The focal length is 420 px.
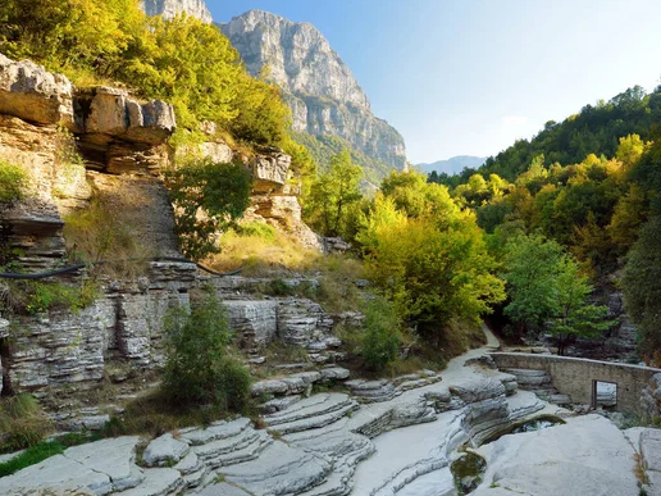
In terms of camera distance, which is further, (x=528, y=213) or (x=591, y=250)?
(x=528, y=213)

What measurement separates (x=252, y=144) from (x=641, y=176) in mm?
16476

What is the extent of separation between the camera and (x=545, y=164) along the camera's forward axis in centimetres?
5745

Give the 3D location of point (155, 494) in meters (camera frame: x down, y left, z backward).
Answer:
(3.99, 2.83, -6.96)

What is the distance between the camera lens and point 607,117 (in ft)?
189

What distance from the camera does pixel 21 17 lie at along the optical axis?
13.4 m

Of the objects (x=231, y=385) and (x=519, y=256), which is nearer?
(x=231, y=385)

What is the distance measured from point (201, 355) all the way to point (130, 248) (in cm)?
449

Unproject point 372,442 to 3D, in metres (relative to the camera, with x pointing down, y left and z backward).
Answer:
(5.23, -1.13, -11.28)

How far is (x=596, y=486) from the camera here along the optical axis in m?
7.84

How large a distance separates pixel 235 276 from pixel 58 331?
665 cm

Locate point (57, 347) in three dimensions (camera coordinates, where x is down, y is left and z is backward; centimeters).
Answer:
(215, 586, -929)

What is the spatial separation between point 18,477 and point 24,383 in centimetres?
236

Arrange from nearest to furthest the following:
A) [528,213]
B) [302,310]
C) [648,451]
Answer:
[648,451], [302,310], [528,213]

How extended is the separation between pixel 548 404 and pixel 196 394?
631 inches

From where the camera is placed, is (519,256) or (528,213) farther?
(528,213)

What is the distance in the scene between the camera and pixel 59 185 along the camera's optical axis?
40.8 ft

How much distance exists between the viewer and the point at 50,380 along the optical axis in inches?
360

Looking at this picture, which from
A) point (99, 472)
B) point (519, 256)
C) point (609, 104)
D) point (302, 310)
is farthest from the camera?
point (609, 104)

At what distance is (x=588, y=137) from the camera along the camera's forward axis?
54363 mm

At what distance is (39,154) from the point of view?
11971 millimetres

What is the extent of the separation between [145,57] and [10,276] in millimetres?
10821

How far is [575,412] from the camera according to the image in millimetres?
18182
